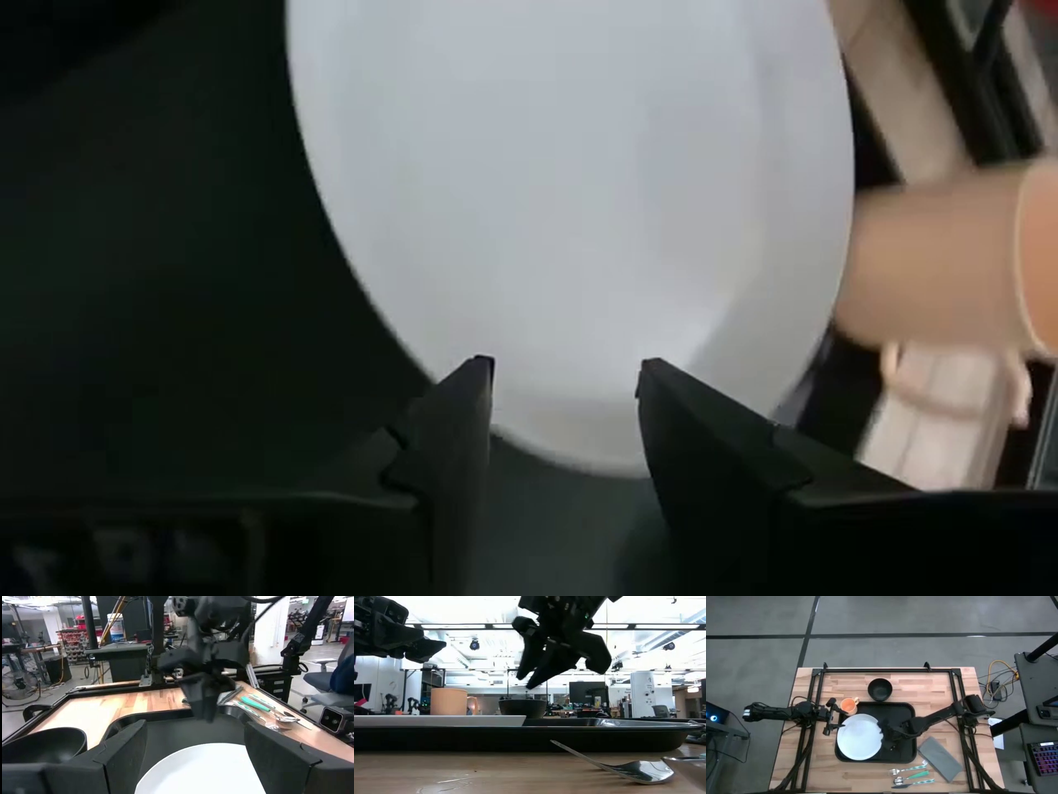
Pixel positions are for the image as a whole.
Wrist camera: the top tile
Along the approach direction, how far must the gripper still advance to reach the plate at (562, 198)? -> Around 0.108 m to go.
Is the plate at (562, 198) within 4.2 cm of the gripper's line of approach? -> yep
